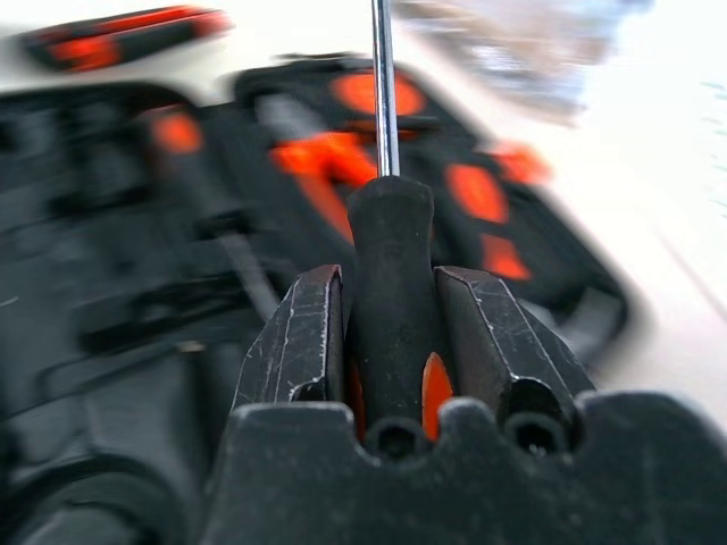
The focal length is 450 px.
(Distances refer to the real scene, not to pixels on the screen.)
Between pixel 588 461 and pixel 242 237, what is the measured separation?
176 millimetres

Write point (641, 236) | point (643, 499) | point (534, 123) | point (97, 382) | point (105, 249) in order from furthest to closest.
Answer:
point (534, 123)
point (641, 236)
point (105, 249)
point (97, 382)
point (643, 499)

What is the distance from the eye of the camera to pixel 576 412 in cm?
6.1

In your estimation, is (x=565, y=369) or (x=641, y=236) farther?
(x=641, y=236)

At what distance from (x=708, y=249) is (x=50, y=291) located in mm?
340

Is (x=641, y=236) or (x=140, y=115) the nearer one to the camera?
(x=140, y=115)

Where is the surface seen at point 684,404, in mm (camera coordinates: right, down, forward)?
(44, 18, 60)

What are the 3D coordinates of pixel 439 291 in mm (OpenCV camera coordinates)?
(18, 4, 102)

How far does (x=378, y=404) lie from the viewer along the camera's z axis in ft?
0.249

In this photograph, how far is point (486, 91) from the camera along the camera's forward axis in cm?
38.6

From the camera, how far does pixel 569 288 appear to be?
23.4 cm

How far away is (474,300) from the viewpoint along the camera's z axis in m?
0.078

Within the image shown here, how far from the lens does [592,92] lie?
0.335m

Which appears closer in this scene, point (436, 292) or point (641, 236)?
point (436, 292)

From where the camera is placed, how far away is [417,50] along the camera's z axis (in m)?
0.399

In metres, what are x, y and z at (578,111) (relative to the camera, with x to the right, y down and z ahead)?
(0.170, -0.125, 0.346)

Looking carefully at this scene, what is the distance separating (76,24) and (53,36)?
0.063 ft

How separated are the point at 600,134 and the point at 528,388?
0.332 metres

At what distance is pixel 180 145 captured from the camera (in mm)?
234

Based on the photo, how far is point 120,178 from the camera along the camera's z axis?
219 mm

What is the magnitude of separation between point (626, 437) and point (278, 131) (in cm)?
23.9

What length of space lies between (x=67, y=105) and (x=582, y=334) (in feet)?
0.953

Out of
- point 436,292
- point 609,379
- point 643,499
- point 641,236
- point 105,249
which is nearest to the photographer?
point 643,499
